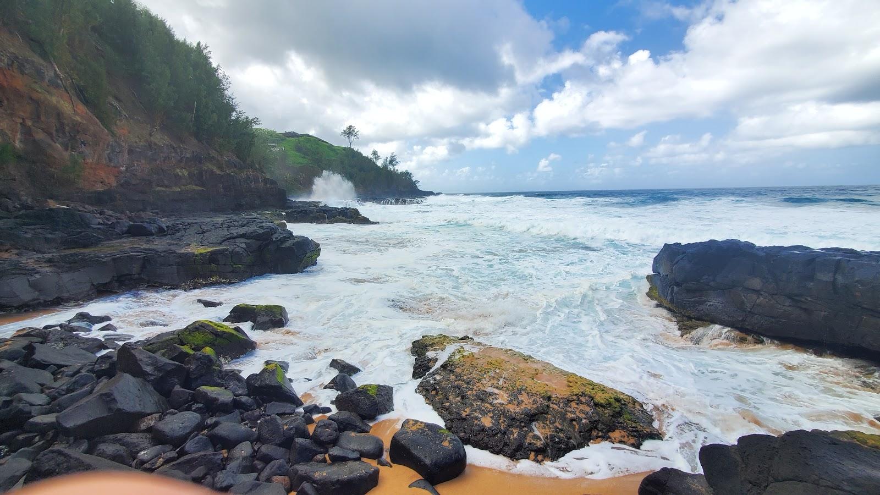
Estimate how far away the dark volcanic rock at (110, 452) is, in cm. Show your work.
Endpoints: (93, 448), (132, 461)
Physical size ~ 32.2 cm
Size in pixels = sqrt((132 - 93)**2 + (461 - 448)**2) = 41 px
Focal length ~ 370 px
Depth = focal length * physical size / size in pixels = 370 * 32.2 / 41 = 290.6 cm
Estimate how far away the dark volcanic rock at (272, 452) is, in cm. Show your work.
Endpoints: (257, 451), (288, 458)
Physical size ~ 27.4 cm
Size in pixels = sqrt((288 - 257)**2 + (458 - 451)**2) = 32 px
Depth = focal length * physical size / size in pixels = 370 * 27.4 / 32 = 316.8 cm
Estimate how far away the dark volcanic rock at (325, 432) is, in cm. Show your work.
Endpoints: (311, 434), (339, 434)
Physical size ~ 25.7 cm
Size in pixels = 339 - 311 = 28 px
Depth = focal length * physical size / size in pixels = 370 * 25.7 / 28 = 339.6 cm
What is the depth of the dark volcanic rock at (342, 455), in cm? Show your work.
Endpoints: (327, 455), (359, 452)
Physical size ~ 27.4 cm
Size in pixels = sqrt((359 - 327)**2 + (455 - 452)**2) = 32 px
Depth = focal length * physical size / size in pixels = 370 * 27.4 / 32 = 316.8 cm
